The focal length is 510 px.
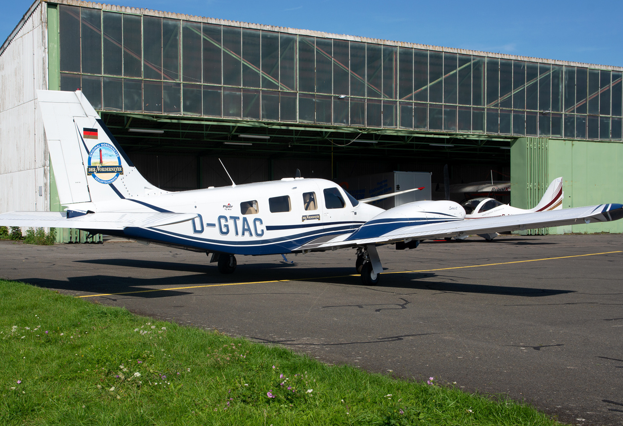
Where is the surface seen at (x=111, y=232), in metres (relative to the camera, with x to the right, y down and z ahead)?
(-4.11, 0.40, 10.38)

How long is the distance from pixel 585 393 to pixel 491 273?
1025cm

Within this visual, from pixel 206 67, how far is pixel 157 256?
12.6 m

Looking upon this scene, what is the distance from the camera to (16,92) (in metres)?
27.7

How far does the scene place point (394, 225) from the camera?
12.3 metres

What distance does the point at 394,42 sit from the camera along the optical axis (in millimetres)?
32090

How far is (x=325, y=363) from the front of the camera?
5831 millimetres

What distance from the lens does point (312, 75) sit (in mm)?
30153

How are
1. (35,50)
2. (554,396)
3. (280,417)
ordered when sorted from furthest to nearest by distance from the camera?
(35,50) → (554,396) → (280,417)

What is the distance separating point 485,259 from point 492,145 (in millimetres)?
22652

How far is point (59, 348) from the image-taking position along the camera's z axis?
234 inches

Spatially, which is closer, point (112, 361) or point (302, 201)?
point (112, 361)

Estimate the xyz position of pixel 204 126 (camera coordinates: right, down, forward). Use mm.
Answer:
(-6497, -5194, 30599)

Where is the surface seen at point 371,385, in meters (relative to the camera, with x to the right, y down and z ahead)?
(0.56, 1.61, 4.73)

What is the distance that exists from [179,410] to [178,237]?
25.6 feet

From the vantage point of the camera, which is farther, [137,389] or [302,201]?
[302,201]

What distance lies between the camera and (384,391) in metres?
4.56

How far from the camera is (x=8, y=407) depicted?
4125 mm

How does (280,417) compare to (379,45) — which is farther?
(379,45)

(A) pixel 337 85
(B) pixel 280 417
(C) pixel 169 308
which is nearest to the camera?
(B) pixel 280 417

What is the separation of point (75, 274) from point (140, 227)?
4466 millimetres

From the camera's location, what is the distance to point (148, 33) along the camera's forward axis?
26.5m

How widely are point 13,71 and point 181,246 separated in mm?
22498
